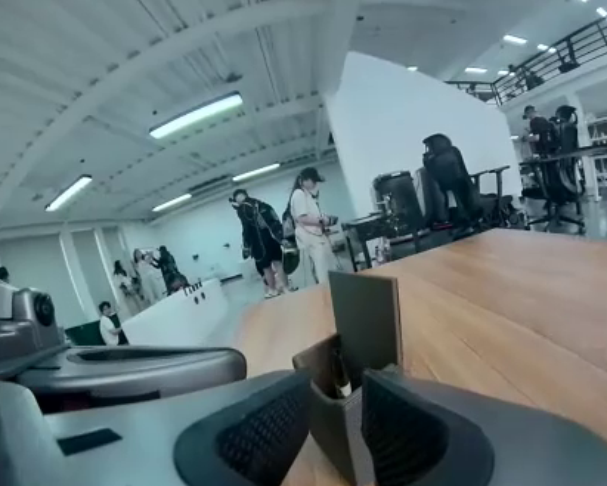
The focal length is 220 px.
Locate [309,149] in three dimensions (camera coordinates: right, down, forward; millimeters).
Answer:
(99, -2061, 4784)

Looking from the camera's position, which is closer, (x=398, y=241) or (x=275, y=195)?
(x=398, y=241)

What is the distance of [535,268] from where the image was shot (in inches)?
12.69

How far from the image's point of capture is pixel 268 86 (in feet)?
8.741

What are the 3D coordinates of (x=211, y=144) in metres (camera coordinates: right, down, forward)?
(-1.625, -1.738, 3.717)

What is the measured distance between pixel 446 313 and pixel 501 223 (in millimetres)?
2771

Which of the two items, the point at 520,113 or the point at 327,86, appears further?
the point at 520,113

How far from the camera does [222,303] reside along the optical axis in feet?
11.370

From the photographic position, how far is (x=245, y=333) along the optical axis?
1.774ft

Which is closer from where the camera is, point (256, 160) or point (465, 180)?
point (465, 180)

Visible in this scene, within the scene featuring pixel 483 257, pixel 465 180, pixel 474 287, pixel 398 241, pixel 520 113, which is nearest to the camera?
pixel 474 287

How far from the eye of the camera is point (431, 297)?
39.4 centimetres

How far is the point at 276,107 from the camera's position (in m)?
3.205

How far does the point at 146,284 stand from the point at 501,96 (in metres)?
10.108

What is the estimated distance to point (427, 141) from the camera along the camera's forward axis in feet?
5.468

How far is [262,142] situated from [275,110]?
46.15 inches

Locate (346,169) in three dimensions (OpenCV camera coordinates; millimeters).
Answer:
(575, -1032, 2984)

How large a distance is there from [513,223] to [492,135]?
2.641m

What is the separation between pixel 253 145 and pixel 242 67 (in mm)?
2195

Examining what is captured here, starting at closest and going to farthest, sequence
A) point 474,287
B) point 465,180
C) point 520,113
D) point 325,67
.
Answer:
point 474,287
point 465,180
point 325,67
point 520,113

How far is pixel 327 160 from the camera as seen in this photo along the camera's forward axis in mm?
5254

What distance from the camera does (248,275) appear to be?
541.2cm

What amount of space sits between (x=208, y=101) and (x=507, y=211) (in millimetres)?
3791
